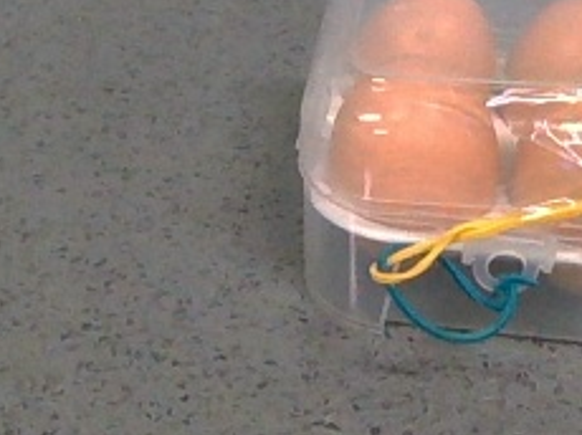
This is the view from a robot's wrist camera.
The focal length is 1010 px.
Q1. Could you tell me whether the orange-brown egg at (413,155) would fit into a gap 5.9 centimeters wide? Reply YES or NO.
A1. YES

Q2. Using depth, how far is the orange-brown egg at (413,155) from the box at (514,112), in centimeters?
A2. About 2.9 centimeters.

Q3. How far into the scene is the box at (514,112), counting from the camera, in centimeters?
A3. The box at (514,112) sits about 24.0 centimeters away.

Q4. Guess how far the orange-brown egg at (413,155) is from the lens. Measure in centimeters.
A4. 22.9 centimeters or so.

